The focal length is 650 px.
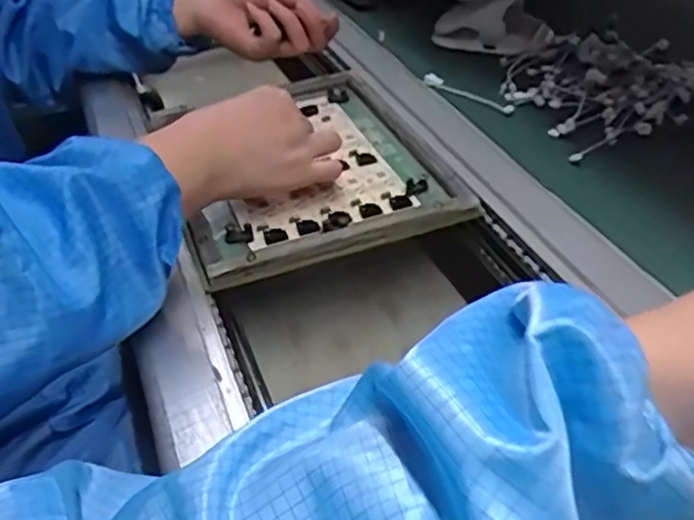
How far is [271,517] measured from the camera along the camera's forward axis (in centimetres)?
20.8

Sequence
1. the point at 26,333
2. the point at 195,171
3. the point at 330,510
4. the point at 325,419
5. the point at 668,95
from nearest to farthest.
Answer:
the point at 330,510 → the point at 325,419 → the point at 26,333 → the point at 195,171 → the point at 668,95

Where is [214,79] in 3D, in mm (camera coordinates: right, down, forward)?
(-196, -267, 956)

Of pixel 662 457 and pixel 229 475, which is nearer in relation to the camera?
pixel 662 457

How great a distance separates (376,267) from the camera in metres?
0.557

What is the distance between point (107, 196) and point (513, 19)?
49.1 centimetres

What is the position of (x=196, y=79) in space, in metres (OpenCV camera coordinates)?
(-0.218, -0.262, 0.938)

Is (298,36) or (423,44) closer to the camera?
(298,36)

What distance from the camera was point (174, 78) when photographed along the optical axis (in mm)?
892

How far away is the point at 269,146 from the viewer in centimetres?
44.4

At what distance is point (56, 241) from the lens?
12.49 inches

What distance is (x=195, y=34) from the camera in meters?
0.599

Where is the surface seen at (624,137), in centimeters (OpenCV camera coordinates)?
(22.3, -9.9, 52.6)

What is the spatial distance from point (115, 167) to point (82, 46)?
34.2cm

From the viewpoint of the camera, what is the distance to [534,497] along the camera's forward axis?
0.161m

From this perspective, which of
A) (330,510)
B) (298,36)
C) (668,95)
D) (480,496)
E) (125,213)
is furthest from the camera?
(298,36)

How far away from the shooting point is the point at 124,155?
0.345 m

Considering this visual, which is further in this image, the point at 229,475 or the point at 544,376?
the point at 229,475

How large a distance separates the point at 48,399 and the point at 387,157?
0.348 meters

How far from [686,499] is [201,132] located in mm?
331

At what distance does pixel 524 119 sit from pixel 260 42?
0.250 metres

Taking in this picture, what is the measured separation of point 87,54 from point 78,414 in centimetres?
33.7

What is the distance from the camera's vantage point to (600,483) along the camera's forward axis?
0.186 metres
